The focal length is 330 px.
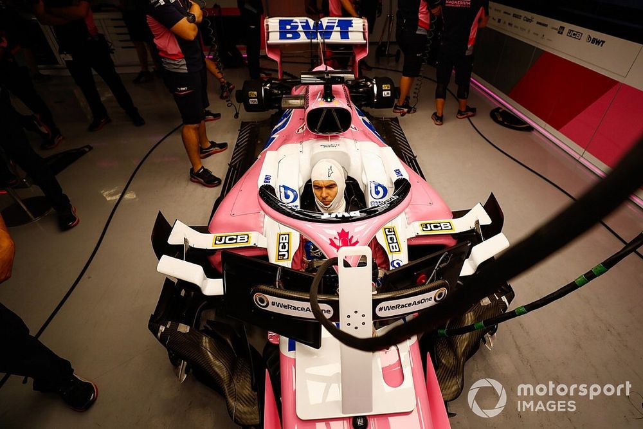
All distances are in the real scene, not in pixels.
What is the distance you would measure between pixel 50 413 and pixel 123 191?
2.17 metres

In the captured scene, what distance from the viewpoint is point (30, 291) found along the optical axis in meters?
2.57

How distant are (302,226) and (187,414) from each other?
4.52 feet

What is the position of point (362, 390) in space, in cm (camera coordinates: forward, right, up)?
(123, 15, -65)

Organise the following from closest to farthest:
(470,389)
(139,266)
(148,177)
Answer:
(470,389), (139,266), (148,177)

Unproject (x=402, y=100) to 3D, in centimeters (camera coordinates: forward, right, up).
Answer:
(477, 116, 163)

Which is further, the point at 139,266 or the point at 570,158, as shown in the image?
the point at 570,158

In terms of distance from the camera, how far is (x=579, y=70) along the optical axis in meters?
3.66

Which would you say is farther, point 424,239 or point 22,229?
point 22,229

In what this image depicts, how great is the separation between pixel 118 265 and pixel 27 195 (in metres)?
1.68

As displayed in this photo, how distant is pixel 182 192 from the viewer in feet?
11.4

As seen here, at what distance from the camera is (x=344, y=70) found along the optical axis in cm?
304

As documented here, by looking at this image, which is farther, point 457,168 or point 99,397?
point 457,168

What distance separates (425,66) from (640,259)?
468 centimetres

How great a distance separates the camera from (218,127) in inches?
177

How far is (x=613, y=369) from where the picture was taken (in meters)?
2.08

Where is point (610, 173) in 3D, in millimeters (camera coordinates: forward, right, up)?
(296, 257, 36)

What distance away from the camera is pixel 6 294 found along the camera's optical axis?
2.54 metres

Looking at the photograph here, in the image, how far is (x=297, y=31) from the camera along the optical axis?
3.58m

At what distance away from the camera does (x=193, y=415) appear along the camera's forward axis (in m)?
1.90

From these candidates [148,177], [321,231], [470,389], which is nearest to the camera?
[321,231]

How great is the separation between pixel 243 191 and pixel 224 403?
1315 mm

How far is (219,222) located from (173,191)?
1567mm
